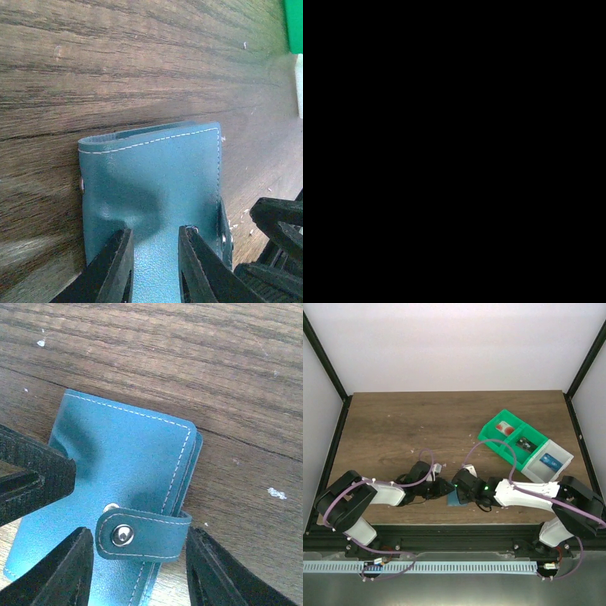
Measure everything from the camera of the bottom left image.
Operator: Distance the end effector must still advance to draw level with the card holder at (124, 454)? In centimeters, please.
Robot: 3.5 centimeters
